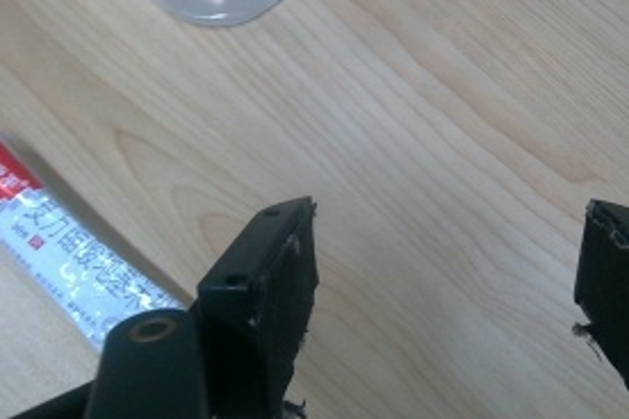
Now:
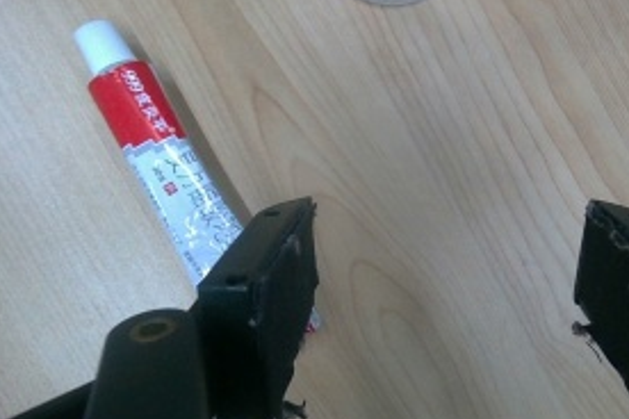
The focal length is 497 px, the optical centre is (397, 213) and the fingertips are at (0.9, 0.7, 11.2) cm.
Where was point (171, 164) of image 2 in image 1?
[32, 217]
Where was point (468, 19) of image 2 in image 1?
[314, 18]
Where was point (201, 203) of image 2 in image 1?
[73, 248]
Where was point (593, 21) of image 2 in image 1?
out of view
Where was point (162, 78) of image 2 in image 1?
[13, 143]
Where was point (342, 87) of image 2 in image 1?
[207, 108]
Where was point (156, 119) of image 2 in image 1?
[5, 177]
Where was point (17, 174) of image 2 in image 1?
out of view
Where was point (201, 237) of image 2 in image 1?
[82, 283]
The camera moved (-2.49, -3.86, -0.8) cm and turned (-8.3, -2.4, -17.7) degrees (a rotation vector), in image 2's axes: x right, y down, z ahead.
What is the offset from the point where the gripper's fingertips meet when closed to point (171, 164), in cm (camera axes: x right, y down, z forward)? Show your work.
Same point in image 1: (32, 217)
Lens distortion: small
Corrected for the turn = (32, 217) rotated by (8.3, 2.4, 17.7) degrees = (81, 38)
Parallax in y = 38 - 164 = -126 px
Pixels from centre = 38 - 213 = -175 px
Depth = (focal length * move down - pixels from centre * move ahead) / parallax = (497 * (-3.86) - (-175) * (-0.8)) / (-126) = (-1918.42 - 140) / (-126) = -2058.42 / (-126) = 16.3 cm
Right of the camera = (x - centre x) * depth / focal length = (171 - 397) * 16.3 / 497 = -7.4 cm
Down from the camera = (y - centre y) * depth / focal length = (164 - 213) * 16.3 / 497 = -1.6 cm
Offset = (right, down, depth) - fingertips = (-7.4, -1.6, 16.3) - (0.9, 0.7, 11.2) = (-8.3, -2.3, 5.1) cm
Between the fingers? no
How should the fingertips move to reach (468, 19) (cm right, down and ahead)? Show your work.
Same point in image 1: (314, 18)
Lens distortion: small
Corrected for the turn = (314, 18) rotated by (8.3, 2.4, 17.7) degrees = (409, -83)
Parallax in y = -83 - 19 = -102 px
Pixels from centre = -83 - 213 = -296 px
Depth = (focal length * move down - pixels from centre * move ahead) / parallax = (497 * (-3.86) - (-296) * (-0.8)) / (-102) = (-1918.42 - 236.8) / (-102) = -2155.22 / (-102) = 21.1 cm
Right of the camera = (x - centre x) * depth / focal length = (468 - 397) * 21.1 / 497 = 3.0 cm
Down from the camera = (y - centre y) * depth / focal length = (19 - 213) * 21.1 / 497 = -8.2 cm
Offset = (right, down, depth) - fingertips = (3.0, -8.2, 21.1) - (0.9, 0.7, 11.2) = (2.1, -8.9, 9.9) cm
Between the fingers? no
